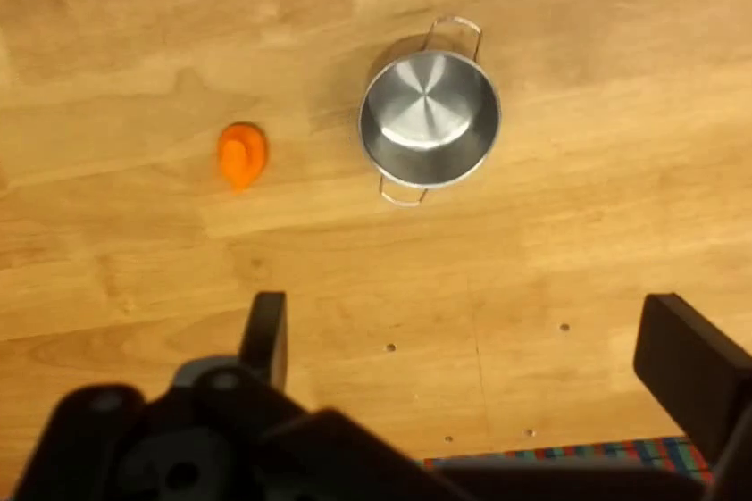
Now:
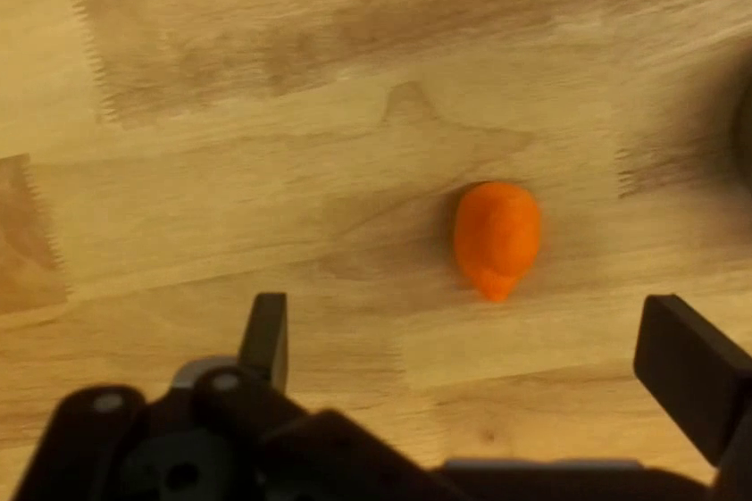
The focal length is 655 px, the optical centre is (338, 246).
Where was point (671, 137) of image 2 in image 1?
[333, 100]
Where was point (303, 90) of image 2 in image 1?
[128, 70]
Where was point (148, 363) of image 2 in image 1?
[58, 223]
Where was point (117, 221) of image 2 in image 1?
[30, 142]
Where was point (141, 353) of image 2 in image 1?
[54, 217]
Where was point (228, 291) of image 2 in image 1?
[100, 182]
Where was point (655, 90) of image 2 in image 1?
[321, 75]
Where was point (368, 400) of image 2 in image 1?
[188, 244]
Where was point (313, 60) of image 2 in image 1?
[132, 53]
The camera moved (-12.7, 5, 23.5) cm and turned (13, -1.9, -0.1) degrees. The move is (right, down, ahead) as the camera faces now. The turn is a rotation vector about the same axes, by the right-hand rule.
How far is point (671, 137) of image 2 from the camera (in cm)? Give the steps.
Match in image 1: (333, 100)
Lens distortion: small
Without the rotation = (333, 100) rotated by (-13, 1.9, 0.1) degrees = (355, 251)
Parallax in x = 355 - 671 = -316 px
Pixels from centre = 355 - 338 = 17 px
Depth = (focal length · move right - pixels from centre · move ahead) / parallax = (655 · (-12.7) - 17 · 23.5) / (-316) = (-8318.5 - 399.5) / (-316) = -8718 / (-316) = 27.6 cm
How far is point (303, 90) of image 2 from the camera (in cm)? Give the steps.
Match in image 1: (128, 70)
Lens distortion: small
Without the rotation = (128, 70) rotated by (-13, 1.9, 0.1) degrees = (159, 223)
Parallax in x = 159 - 303 = -144 px
Pixels from centre = 159 - 338 = -179 px
Depth = (focal length · move right - pixels from centre · move ahead) / parallax = (655 · (-12.7) - (-179) · 23.5) / (-144) = (-8318.5 - (-4206.5)) / (-144) = -4112 / (-144) = 28.6 cm
